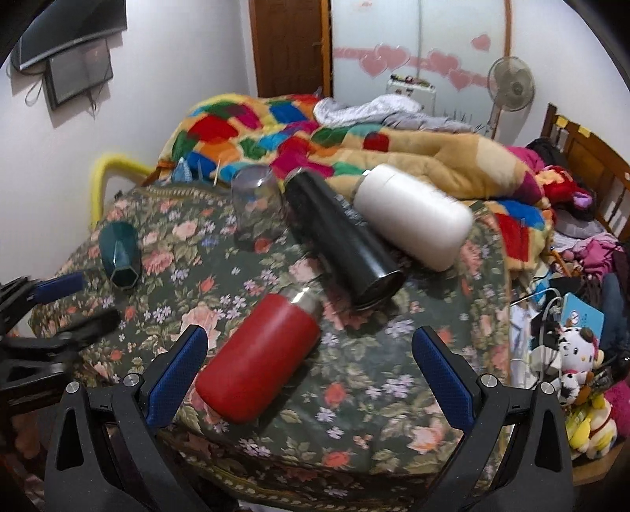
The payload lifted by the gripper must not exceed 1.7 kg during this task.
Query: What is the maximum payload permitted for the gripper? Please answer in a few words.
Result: 1.7 kg
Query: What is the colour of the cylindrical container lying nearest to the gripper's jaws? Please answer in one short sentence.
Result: The container is red.
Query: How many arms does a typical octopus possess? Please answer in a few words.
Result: Eight arms
Query: Is the patchwork quilt located at x=299, y=138 farther from the camera than the floral cloth located at x=393, y=378, or is it the other way around?
Result: It's the patchwork quilt.
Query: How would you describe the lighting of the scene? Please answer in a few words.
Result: Bright and fairly even
Query: How far does the white flask located at x=411, y=225 lie from the point of view of this shot?
Result: 24 cm.
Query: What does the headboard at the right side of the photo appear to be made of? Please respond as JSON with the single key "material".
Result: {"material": "wood"}
